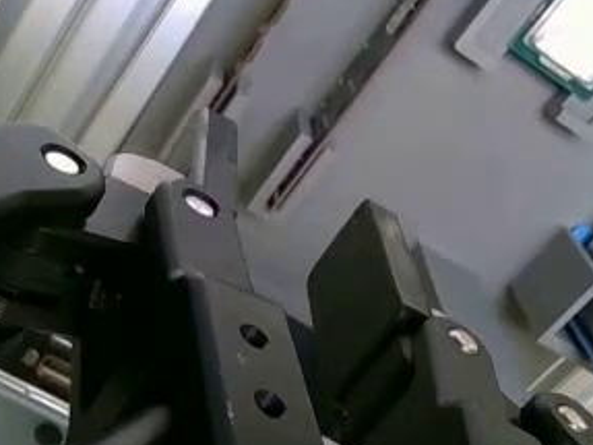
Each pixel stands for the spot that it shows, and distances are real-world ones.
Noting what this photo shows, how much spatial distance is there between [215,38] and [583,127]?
0.133m

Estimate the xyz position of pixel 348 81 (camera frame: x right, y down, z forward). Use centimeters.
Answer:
(1.7, -4.9, 28.4)

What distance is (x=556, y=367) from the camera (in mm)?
366

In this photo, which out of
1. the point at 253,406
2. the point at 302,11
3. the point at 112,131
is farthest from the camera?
the point at 112,131

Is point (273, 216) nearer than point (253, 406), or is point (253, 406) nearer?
point (253, 406)

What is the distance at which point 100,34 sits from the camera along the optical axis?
0.283 meters

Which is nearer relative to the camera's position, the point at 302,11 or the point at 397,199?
the point at 302,11

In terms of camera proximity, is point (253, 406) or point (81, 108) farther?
point (81, 108)

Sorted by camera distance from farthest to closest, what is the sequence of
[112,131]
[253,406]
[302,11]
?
[112,131] > [302,11] > [253,406]

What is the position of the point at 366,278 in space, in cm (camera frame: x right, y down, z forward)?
(1.1, 0.9, 13.2)

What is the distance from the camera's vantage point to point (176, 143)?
0.292 metres

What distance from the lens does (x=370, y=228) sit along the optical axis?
0.455ft

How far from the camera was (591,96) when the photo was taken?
0.946 feet

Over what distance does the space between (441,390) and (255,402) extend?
0.036 metres

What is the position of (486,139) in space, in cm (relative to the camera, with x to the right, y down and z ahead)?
(6.9, -3.0, 30.5)

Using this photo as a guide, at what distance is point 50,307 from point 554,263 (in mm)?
250

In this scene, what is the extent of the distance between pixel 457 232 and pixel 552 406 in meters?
0.208

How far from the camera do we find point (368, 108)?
29.6cm

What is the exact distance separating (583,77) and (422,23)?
0.191ft

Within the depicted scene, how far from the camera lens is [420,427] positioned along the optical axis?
104 millimetres

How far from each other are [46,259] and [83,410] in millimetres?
20

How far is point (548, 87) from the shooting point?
297mm

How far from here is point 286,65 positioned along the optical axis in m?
0.286
